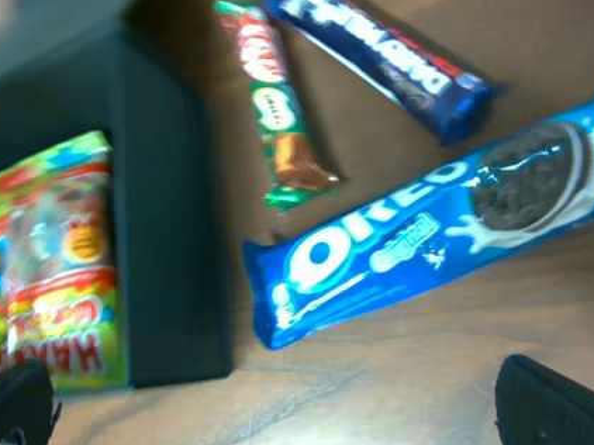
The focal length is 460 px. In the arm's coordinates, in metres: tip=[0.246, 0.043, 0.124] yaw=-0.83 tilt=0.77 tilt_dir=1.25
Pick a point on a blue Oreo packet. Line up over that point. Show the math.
Blue Oreo packet: pixel (579, 165)
Going straight down, the gripper lands at: (392, 359)
Offset right in the picture: about 0.078 m
Offset up in the picture: about 0.072 m
Picture right, in the arm's axes = (cos(yaw), sin(yaw)) = (cos(-0.83), sin(-0.83)) = (0.675, -0.738)
Picture up, in the arm's axes = (-sin(yaw), cos(yaw)) = (0.738, 0.675)
Move = offset right * picture right + offset up * picture up = 0.078 * (0.675, -0.738) + 0.072 * (0.738, 0.675) = (0.106, -0.009) m
Target = tip + move = (0.246, 0.043) + (0.106, -0.009) = (0.352, 0.034) m
Length of the move = sqrt(0.106^2 + (-0.009)^2) = 0.106 m
Already lined up (within 0.02 m)? 0.106 >= 0.02, so no
